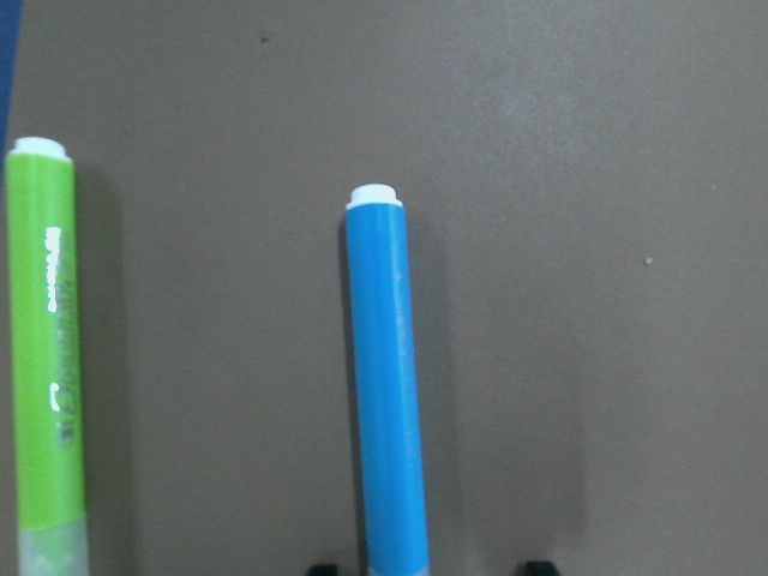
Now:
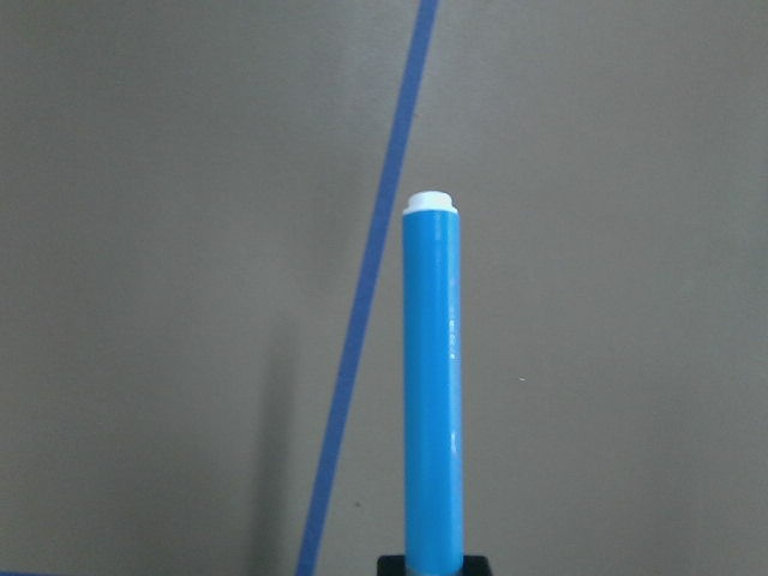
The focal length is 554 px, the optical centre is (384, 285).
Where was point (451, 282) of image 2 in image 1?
moved
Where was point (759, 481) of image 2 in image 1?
out of view
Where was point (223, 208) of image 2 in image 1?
out of view
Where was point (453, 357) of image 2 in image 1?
moved
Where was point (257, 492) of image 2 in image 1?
out of view
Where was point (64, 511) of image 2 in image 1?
out of view
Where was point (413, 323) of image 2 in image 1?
moved
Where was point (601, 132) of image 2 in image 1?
out of view
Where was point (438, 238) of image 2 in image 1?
moved
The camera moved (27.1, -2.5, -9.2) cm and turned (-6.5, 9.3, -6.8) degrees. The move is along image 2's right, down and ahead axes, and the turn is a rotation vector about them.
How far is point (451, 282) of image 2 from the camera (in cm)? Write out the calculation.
Same point in image 1: it moved, so can't triangulate
Estimated depth ≈ 14.3 cm
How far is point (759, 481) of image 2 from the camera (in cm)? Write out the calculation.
Same point in image 1: out of view, so can't triangulate
Estimated depth ≈ 35.6 cm
